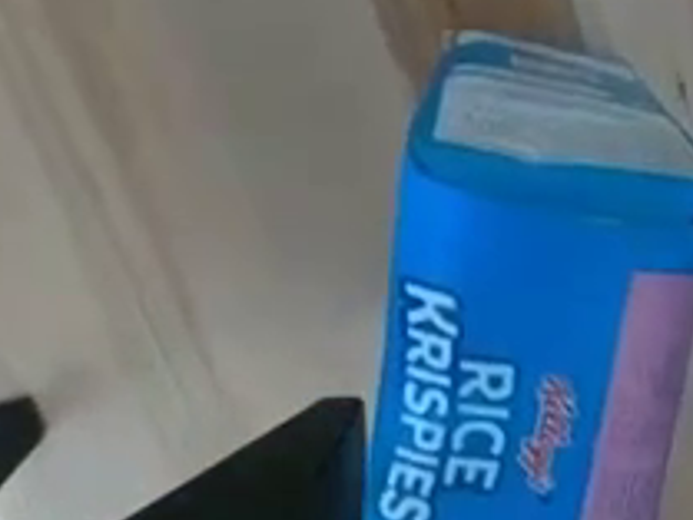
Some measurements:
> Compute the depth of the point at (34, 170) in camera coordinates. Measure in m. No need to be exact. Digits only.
0.27
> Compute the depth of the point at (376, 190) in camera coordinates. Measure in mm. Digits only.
260
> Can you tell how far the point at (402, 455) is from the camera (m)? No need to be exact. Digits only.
0.14
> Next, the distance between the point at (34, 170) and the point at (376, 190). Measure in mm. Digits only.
81
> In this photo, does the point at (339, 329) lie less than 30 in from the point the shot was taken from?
Yes.
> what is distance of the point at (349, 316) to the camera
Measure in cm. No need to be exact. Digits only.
27
